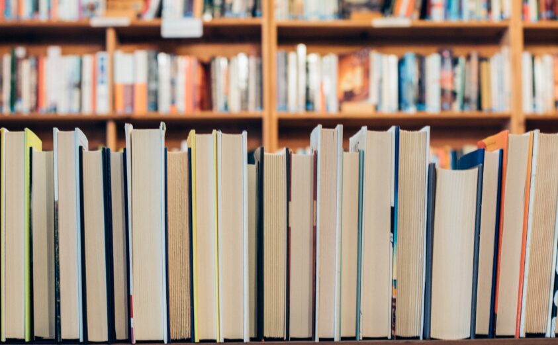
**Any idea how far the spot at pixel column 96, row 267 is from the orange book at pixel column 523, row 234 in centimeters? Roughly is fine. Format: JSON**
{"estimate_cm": 48}

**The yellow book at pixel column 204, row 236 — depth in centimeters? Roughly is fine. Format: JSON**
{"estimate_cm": 98}

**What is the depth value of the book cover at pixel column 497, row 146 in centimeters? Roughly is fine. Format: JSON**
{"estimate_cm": 102}

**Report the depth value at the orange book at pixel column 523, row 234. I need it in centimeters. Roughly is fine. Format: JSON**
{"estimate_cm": 98}

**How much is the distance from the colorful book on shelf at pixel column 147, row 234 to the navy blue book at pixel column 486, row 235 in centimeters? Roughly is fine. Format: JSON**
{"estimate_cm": 38}

